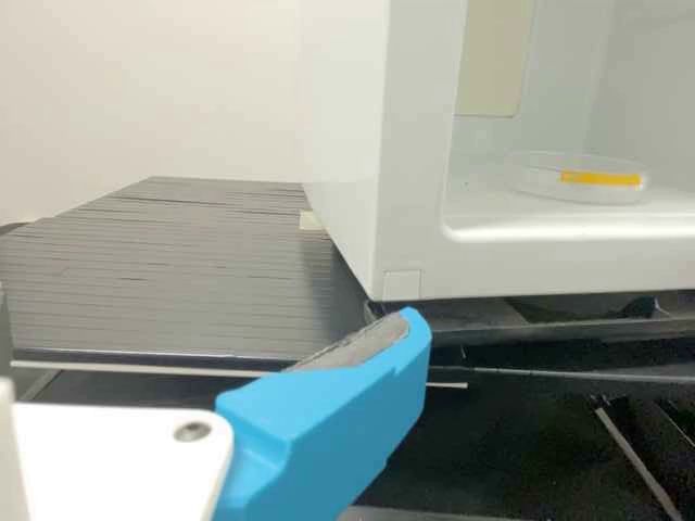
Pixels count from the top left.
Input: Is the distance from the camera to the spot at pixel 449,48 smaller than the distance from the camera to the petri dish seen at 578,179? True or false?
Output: true
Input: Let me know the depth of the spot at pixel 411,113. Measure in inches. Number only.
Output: 8.6
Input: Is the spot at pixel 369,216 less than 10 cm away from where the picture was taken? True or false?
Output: false
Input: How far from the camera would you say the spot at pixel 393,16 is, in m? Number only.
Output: 0.203
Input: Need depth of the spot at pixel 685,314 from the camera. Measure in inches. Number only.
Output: 10.4
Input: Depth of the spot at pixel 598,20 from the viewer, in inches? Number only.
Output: 18.8
